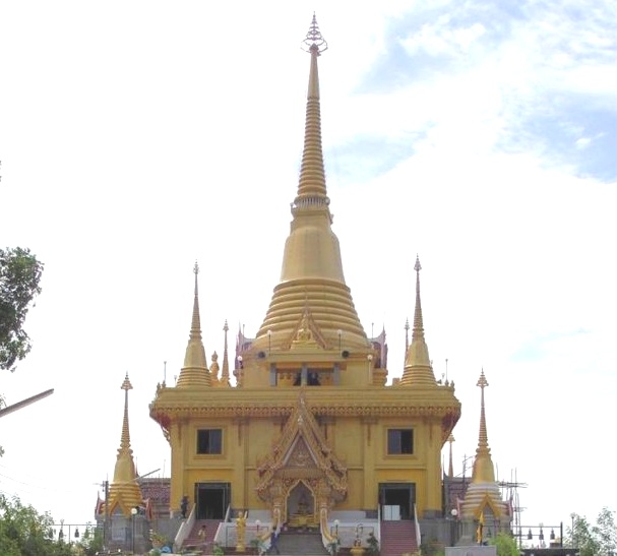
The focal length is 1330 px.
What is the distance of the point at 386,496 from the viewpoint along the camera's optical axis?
178 feet

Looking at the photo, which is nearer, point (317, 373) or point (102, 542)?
point (102, 542)

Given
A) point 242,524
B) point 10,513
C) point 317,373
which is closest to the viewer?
point 10,513

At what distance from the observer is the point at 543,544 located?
50688 millimetres

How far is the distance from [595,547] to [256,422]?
47.1 ft

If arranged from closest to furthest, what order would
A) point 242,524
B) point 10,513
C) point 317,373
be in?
1. point 10,513
2. point 242,524
3. point 317,373

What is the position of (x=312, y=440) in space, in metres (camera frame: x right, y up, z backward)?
(0.16, -6.40, -52.53)

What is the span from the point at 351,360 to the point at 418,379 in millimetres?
3032

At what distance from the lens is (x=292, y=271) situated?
63.3 metres

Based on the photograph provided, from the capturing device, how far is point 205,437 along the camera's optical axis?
55.3 meters

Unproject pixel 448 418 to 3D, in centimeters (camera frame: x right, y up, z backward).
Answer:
(580, -580, -5512)

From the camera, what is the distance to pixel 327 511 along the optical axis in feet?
171

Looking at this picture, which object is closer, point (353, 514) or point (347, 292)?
point (353, 514)

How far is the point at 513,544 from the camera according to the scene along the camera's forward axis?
142 ft

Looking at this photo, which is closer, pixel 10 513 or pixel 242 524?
pixel 10 513

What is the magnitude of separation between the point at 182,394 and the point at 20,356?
30.0 metres

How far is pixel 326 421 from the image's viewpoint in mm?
54781

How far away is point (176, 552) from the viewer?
47.1m

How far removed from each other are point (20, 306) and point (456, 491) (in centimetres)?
4994

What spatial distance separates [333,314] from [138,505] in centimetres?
1274

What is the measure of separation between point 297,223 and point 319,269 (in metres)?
3.06

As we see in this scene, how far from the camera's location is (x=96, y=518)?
58.5 m

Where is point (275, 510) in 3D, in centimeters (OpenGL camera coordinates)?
(-126, -902, -5169)
